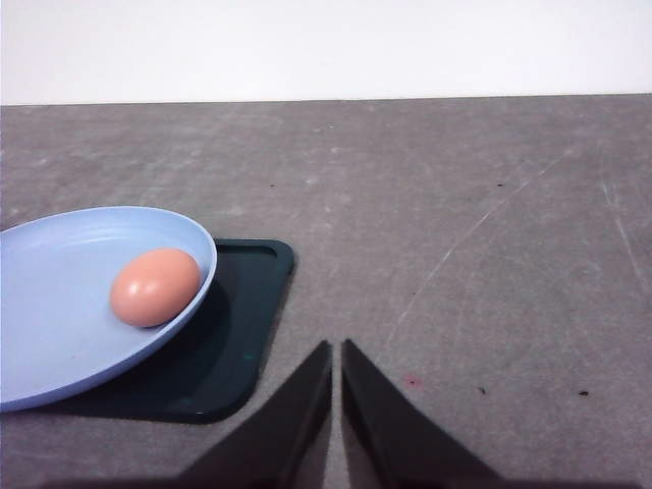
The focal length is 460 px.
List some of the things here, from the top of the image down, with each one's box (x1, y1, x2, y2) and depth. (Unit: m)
- light blue plate: [0, 207, 217, 412], 0.293 m
- black tray: [41, 239, 293, 424], 0.268 m
- orange egg: [110, 248, 201, 327], 0.276 m

